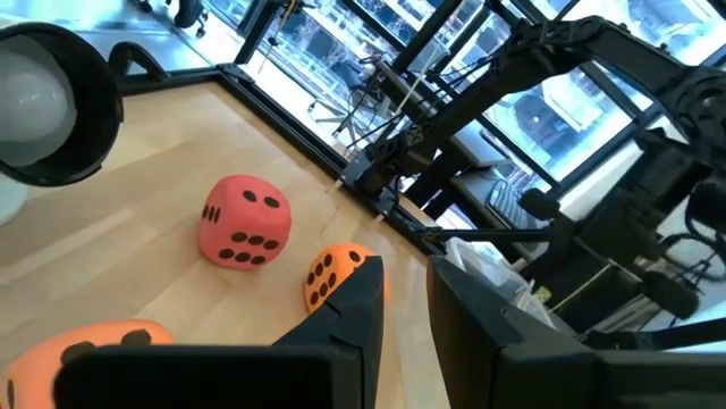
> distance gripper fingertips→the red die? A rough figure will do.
339 mm
